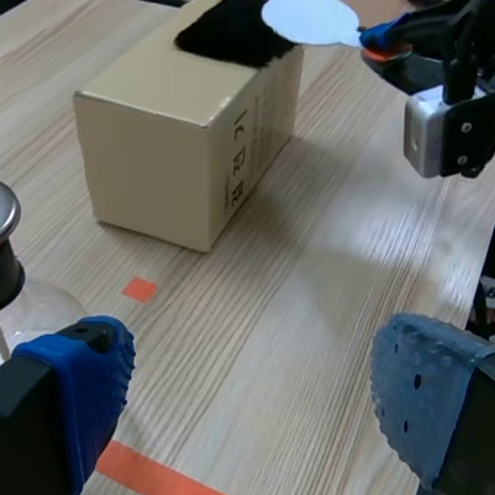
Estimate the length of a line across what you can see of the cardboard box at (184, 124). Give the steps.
True size: about 14.0 cm
Opposite edges: (107, 70), (260, 177)
Apparent size = sqrt((260 - 107)^2 + (177 - 70)^2) = 187 px
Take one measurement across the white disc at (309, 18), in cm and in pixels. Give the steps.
True size: about 6.5 cm
Opposite edges: (263, 17), (358, 20)
Apparent size = sqrt((358 - 263)^2 + (20 - 17)^2) = 95 px
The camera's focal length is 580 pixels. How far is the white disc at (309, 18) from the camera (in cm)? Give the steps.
Distance from the camera = focal length * true size / apparent size = 580 * 6.5 / 95 = 39.7 cm
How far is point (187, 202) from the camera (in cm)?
38.6
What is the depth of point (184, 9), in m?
0.437
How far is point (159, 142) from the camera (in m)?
0.361
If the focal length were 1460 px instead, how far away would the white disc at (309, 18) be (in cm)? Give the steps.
Distance from the camera = focal length * true size / apparent size = 1460 * 6.5 / 95 = 99.9 cm
